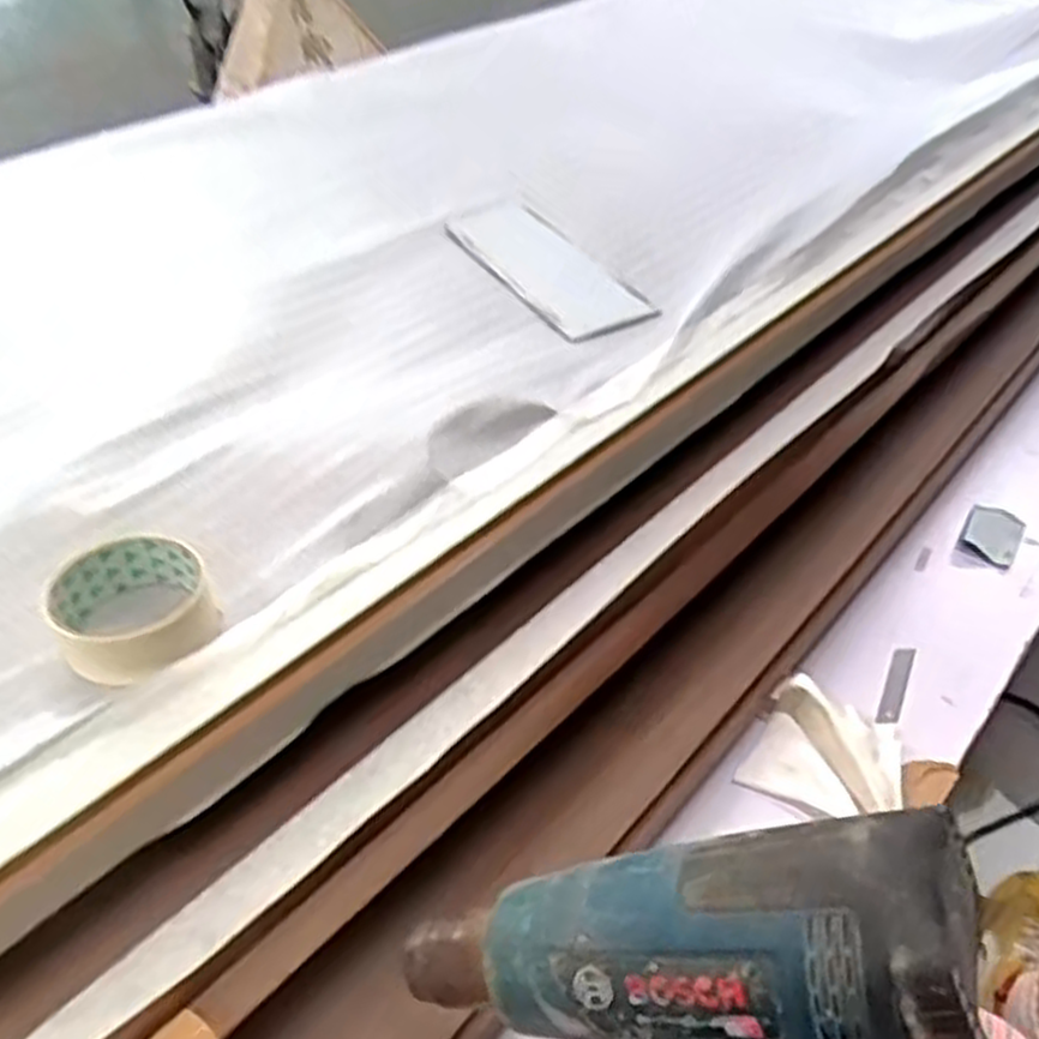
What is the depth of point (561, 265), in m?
0.846
